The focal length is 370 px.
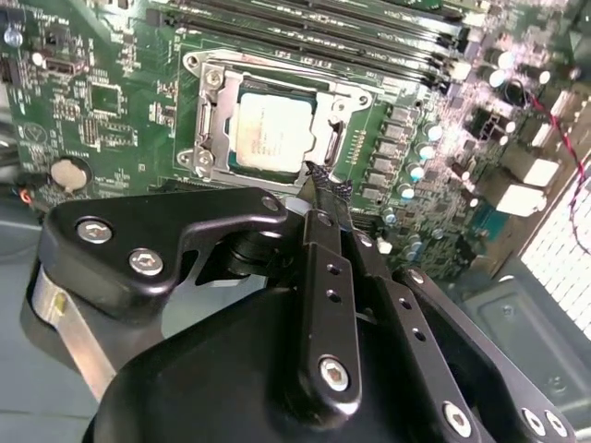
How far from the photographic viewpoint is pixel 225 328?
7.0cm

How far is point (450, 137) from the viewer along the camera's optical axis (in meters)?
0.218

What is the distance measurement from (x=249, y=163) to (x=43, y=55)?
11.3cm

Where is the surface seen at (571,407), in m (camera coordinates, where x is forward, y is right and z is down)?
(0.162, 0.124, 0.084)

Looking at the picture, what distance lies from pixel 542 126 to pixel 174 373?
22.6 cm

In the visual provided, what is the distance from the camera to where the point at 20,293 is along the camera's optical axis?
0.630 ft

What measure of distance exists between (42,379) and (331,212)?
0.479 ft

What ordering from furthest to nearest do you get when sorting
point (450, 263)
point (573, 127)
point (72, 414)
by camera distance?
point (450, 263) > point (573, 127) > point (72, 414)

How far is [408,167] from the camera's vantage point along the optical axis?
0.740 feet

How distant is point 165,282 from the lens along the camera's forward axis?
6.9 cm

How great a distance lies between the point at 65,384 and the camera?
0.159 m

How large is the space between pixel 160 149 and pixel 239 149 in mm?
49

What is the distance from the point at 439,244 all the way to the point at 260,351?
0.732ft

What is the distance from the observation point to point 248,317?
0.075 m

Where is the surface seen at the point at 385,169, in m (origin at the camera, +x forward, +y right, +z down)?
(0.222, 0.055, -0.030)

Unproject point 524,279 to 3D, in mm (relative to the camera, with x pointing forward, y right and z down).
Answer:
(216, 138, 36)

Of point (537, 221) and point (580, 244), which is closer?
point (580, 244)

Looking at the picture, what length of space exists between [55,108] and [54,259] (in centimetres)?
17.3

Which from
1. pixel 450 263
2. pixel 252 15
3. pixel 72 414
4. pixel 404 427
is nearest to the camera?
pixel 404 427

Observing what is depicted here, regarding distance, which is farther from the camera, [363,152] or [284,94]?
[363,152]

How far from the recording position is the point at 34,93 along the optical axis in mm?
196

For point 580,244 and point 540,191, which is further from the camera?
point 540,191

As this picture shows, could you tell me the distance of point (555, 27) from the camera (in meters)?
0.188
